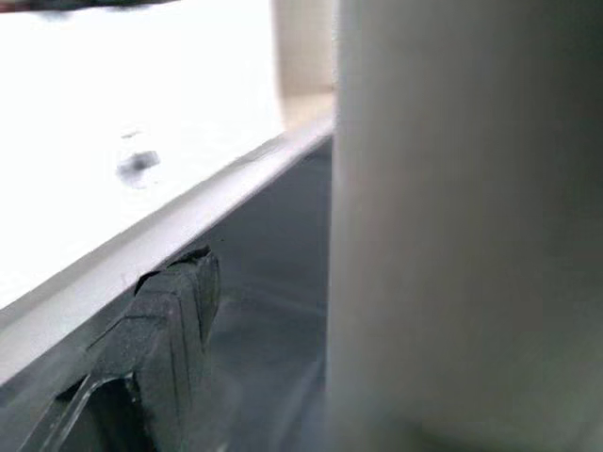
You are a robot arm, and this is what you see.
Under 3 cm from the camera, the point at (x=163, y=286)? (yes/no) no
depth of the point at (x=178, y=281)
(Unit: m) 0.082
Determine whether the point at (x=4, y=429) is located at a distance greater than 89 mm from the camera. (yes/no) yes
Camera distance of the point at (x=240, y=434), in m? 0.180
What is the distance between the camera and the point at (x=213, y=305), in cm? 9.3
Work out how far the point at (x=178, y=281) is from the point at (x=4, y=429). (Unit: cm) 18.5
